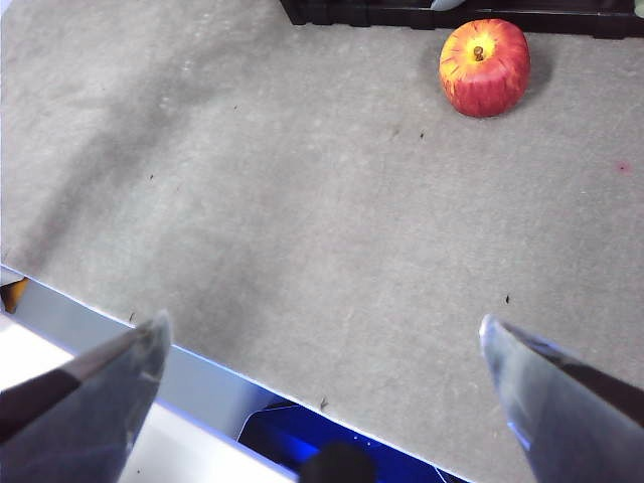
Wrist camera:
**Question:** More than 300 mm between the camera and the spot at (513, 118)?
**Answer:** Yes

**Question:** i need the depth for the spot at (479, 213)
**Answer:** 370 mm

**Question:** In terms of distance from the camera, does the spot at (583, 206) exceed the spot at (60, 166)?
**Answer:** No

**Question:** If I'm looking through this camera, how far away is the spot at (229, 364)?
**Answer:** 396 mm

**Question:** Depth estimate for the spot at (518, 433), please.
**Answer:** 115 mm

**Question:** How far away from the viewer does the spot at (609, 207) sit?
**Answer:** 338 mm

